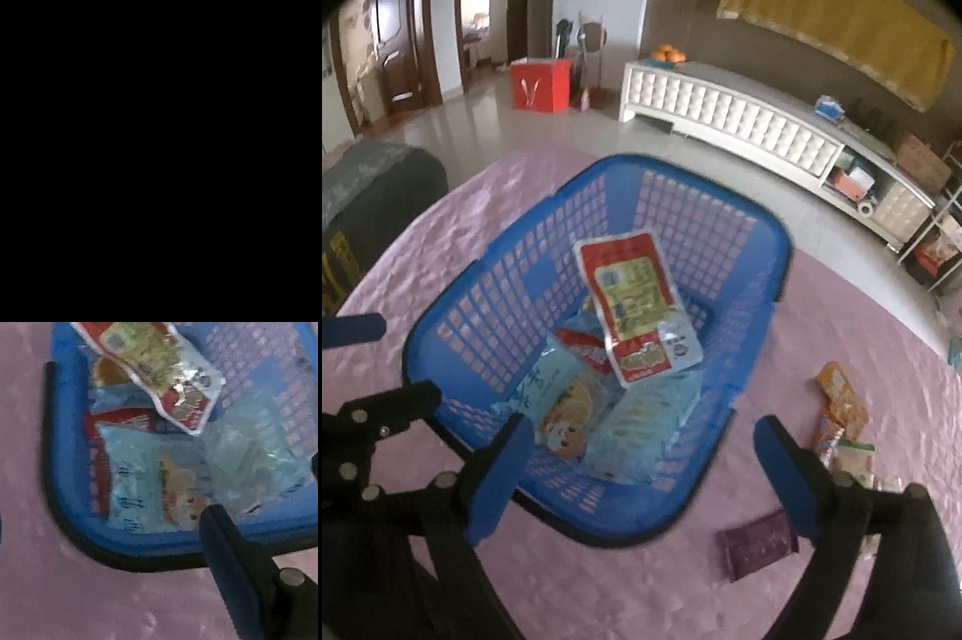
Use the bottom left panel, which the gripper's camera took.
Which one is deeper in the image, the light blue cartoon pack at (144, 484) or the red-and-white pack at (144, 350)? the red-and-white pack
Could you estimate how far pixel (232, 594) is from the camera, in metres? 0.092 m
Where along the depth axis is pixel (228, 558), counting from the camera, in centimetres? 9.7 cm
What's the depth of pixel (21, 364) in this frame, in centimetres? 27.1 cm
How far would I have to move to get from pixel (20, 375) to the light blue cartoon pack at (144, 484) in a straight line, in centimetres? 14.8 cm
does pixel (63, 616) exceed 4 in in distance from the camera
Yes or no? yes
